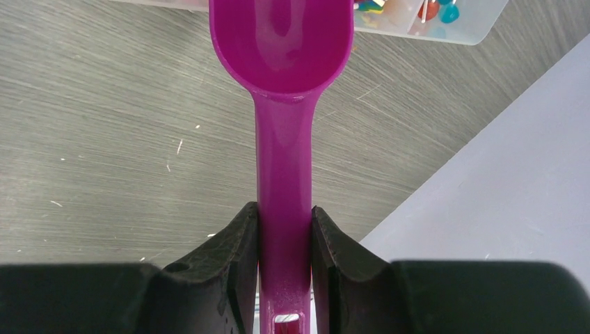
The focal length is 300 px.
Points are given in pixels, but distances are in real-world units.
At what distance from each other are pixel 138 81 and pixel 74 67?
0.123ft

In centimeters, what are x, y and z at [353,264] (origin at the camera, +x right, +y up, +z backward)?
(1.5, -2.3, -7.3)

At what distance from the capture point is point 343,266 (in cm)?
6.9

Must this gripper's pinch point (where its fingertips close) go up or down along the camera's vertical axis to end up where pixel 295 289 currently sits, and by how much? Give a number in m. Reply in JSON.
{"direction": "down", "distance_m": 0.030}

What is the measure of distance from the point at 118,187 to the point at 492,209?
0.47 meters

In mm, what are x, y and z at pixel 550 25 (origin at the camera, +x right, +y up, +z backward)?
(287, 161, -330)

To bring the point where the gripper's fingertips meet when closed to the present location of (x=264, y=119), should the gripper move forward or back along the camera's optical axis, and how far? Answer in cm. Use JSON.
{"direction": "back", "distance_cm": 3.5}

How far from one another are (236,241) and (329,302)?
0.122 feet

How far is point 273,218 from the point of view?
0.12 meters

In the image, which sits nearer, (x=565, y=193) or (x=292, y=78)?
(x=292, y=78)

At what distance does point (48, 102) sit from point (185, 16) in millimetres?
108

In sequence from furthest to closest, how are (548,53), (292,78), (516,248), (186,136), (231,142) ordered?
1. (516,248)
2. (548,53)
3. (231,142)
4. (186,136)
5. (292,78)

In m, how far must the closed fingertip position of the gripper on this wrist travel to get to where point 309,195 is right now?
0.03

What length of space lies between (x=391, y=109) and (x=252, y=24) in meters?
0.25

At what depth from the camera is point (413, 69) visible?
11.80 inches

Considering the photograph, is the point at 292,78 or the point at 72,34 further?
the point at 72,34

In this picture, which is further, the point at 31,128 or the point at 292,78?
the point at 31,128

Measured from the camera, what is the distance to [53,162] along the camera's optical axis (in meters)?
0.23

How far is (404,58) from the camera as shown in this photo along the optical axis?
286mm

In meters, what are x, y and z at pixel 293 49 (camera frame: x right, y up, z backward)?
(0.001, 0.045, -0.110)

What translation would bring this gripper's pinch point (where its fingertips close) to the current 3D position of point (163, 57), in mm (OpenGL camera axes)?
(-85, 96, -55)

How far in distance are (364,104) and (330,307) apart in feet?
0.89

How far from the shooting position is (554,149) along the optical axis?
0.39 meters

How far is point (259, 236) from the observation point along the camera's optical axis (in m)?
0.12

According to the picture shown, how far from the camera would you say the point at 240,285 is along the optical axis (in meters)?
0.07

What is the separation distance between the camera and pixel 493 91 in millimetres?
380

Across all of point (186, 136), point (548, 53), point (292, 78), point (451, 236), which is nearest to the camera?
point (292, 78)
